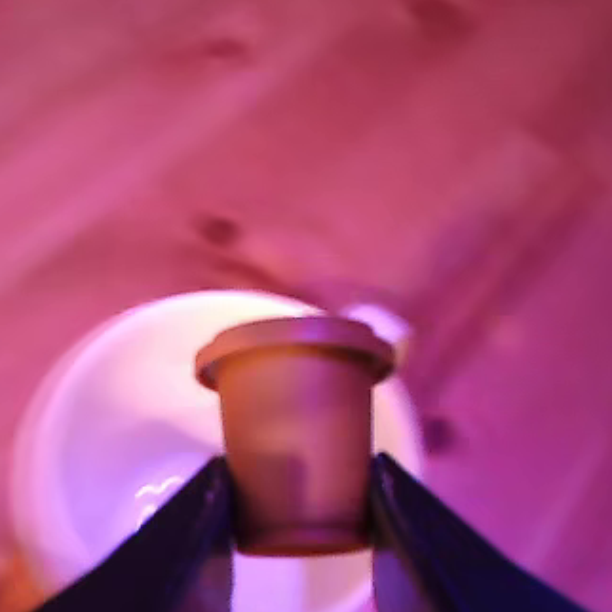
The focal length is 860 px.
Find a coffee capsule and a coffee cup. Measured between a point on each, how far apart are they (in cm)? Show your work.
Coffee capsule: pixel (297, 428), depth ≈ 11.9 cm
Coffee cup: pixel (97, 436), depth ≈ 19.9 cm
Offset across the image ≈ 4.5 cm
Depth offset = 19.9 − 11.9 = 8.0 cm
Straight-line distance = √(offset across the image² + depth offset²) = √(4.5² + 8.0²) = 9.2 cm
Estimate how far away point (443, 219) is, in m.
0.34
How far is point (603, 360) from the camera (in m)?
0.30
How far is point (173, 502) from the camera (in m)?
0.11
